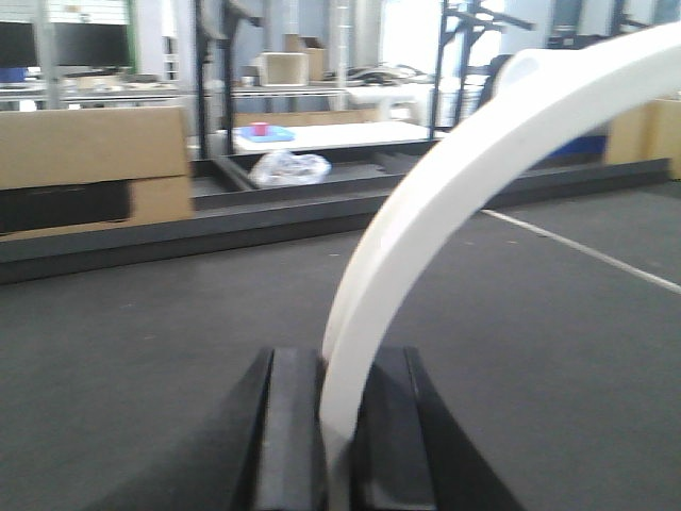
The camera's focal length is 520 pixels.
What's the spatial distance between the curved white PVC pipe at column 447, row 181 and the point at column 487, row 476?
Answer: That's roughly 4.5 centimetres.
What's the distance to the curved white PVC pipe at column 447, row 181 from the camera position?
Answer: I'd say 8.8 centimetres.
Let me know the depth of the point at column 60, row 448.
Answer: Estimated at 54.7 centimetres.
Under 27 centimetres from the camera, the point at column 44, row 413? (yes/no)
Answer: no
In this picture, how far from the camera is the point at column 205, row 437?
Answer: Close to 8.0 centimetres.
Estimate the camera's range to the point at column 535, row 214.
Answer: Roughly 129.3 centimetres.
